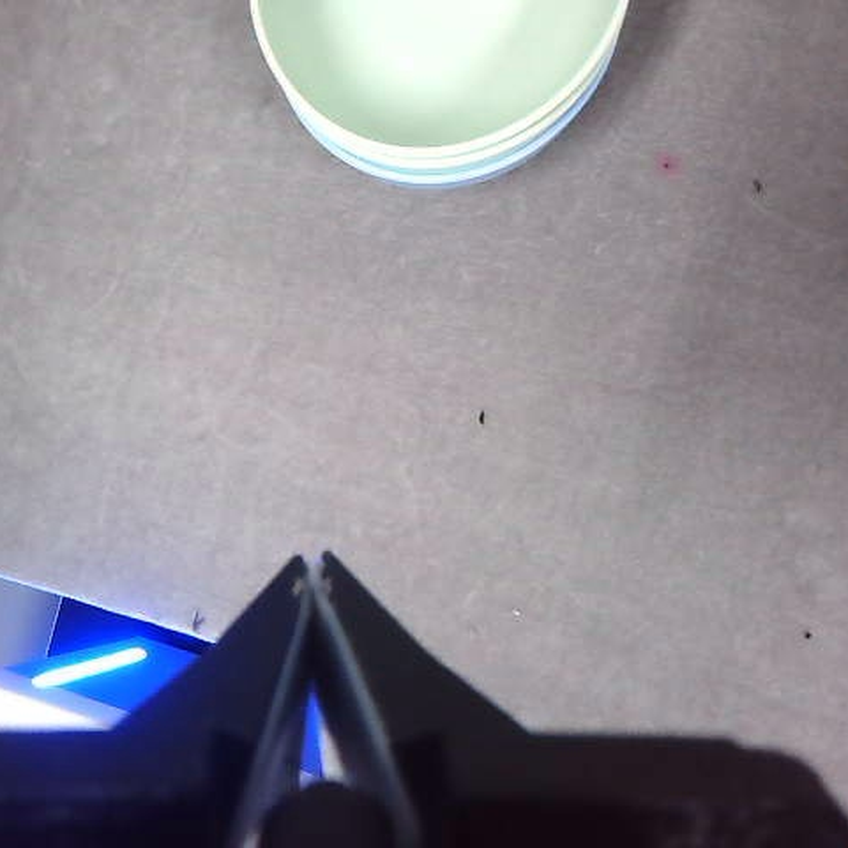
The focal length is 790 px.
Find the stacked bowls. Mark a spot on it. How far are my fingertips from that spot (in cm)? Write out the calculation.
Where the fingertips would meet: at (313, 574), depth: about 13.4 cm
Stacked bowls: at (437, 80), depth: about 35.9 cm
Ahead = object depth - fingertip depth = 35.9 - 13.4 = 22.5 cm
Right of the fingertips: about 5.5 cm
Down from the fingertips: about -17.9 cm
Distance = sqrt(ahead^2 + right^2 + down^2) = sqrt(22.5^2 + 5.5^2 + (-17.9)^2) = 29.3 cm
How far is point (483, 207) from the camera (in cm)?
35.9
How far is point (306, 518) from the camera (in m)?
0.368
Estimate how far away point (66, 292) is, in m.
0.398
